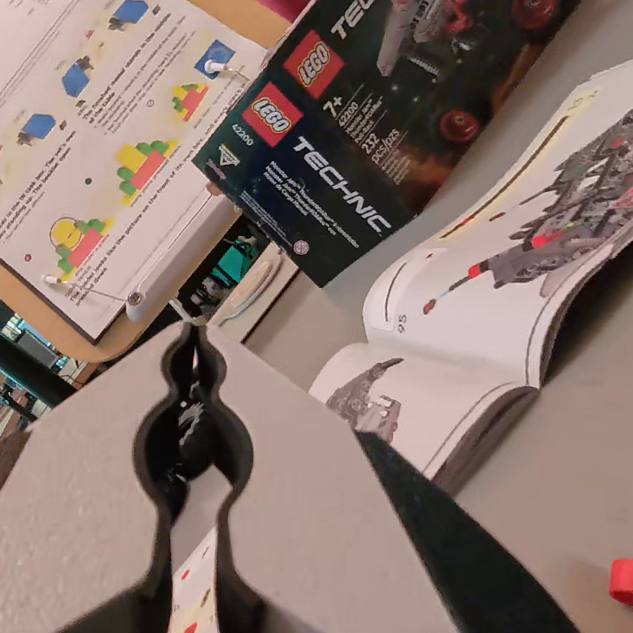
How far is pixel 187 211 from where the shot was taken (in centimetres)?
47.0

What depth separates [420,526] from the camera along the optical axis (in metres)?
0.081

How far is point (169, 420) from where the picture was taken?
0.324 feet

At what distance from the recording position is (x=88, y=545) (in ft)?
0.220

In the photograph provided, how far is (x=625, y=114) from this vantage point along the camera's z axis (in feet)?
1.025

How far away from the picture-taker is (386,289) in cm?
31.4

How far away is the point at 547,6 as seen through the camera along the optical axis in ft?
1.501
